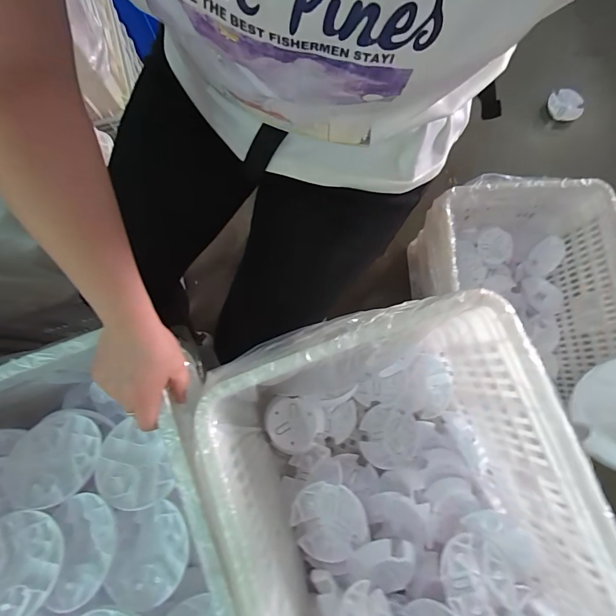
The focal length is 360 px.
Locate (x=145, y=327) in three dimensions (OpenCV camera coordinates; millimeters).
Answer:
(-163, 20, 372)

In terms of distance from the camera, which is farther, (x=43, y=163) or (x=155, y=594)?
(x=155, y=594)

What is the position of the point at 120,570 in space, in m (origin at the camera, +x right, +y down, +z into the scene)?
(-0.209, 0.293, 0.419)

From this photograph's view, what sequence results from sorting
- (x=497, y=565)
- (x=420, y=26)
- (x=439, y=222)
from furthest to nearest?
(x=439, y=222) → (x=497, y=565) → (x=420, y=26)

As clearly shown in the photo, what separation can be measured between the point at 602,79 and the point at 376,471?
1.287m

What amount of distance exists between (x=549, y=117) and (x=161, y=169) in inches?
47.23

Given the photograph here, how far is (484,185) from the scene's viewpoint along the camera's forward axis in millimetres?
749

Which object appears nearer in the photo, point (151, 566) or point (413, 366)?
point (151, 566)

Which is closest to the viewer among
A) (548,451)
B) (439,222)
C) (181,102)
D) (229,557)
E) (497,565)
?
(229,557)

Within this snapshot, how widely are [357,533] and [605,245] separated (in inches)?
29.70

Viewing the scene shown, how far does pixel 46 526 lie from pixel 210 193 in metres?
0.437

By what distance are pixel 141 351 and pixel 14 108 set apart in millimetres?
219

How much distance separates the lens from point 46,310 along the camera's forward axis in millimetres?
729

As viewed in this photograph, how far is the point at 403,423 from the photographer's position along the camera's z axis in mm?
624

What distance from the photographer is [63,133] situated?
0.268 meters

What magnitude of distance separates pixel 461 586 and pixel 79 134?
671 millimetres

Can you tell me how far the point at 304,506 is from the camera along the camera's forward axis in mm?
545

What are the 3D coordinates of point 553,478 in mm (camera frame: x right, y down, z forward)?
(285, 198, 420)

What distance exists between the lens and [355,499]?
0.538m

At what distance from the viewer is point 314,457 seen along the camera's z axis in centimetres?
62.6

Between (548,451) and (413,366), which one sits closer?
(548,451)

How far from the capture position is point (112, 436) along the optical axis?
0.454 metres

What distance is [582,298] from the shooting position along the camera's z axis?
32.54 inches
